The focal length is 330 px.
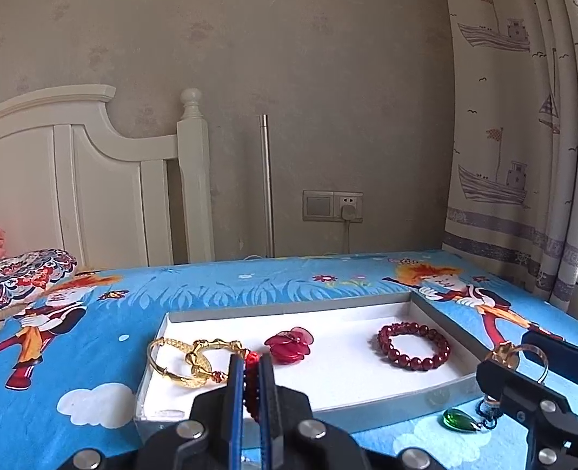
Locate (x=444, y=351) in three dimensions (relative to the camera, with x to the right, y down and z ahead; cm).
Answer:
(15.4, 10.6, 28.5)

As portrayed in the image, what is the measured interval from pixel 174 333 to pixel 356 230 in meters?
0.734

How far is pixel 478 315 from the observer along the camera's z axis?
38.6cm

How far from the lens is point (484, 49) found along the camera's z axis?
0.597 metres

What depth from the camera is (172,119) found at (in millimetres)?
904

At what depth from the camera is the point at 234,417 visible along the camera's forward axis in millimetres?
75

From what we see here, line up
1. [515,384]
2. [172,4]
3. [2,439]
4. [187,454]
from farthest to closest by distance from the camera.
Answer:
[172,4] → [2,439] → [515,384] → [187,454]

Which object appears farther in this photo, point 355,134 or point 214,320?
point 355,134

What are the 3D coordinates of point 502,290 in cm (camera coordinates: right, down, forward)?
(36.2, 7.7, 47.4)

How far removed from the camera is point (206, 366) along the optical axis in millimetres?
263

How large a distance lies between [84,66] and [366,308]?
1113 mm

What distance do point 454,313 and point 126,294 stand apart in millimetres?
464

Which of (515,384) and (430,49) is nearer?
(515,384)

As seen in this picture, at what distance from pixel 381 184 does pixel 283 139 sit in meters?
0.307

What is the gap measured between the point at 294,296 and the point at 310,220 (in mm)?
528

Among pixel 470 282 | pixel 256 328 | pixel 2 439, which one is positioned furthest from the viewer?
pixel 470 282

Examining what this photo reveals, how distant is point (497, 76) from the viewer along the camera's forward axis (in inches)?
23.14

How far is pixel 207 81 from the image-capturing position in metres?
0.884

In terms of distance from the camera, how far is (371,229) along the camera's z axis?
0.968 metres

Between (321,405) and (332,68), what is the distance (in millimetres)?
901

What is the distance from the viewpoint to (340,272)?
55.4cm

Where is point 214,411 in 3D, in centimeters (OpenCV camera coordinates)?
(-1.9, 4.7, 7.9)

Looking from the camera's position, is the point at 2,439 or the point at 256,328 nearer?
the point at 2,439
